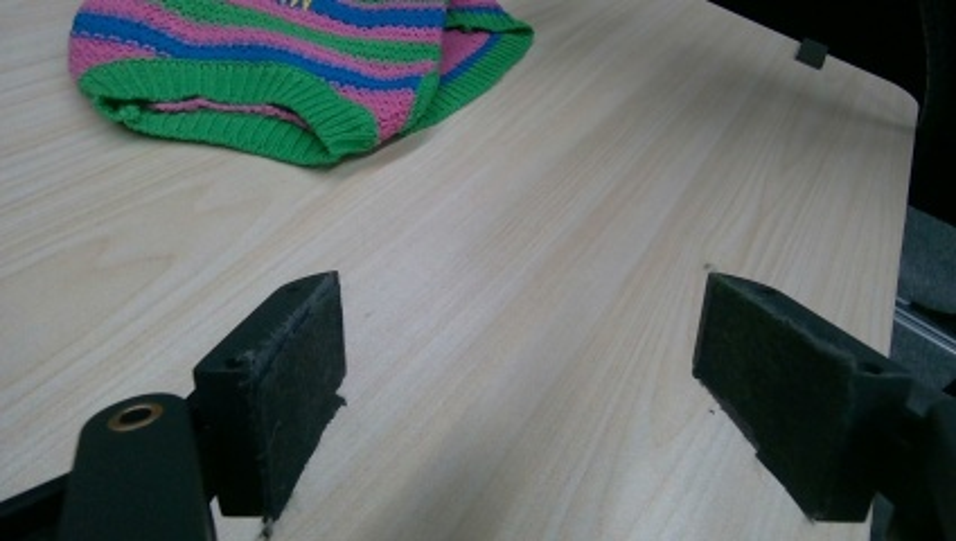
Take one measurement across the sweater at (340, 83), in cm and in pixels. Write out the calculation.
Actual span ~ 19.2 cm
Endpoints: (77, 83), (494, 83)
Span in the image = 494 - 77 = 417 px
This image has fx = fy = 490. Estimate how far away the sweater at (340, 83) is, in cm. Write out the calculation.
Depth = focal length * actual span / span in the image = 490 * 19.2 / 417 = 22.6 cm
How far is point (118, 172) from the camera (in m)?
0.19
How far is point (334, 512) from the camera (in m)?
0.13
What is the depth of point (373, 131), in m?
0.21
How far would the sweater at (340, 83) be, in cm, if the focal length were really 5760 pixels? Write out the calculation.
Depth = focal length * actual span / span in the image = 5760 * 19.2 / 417 = 265.2 cm
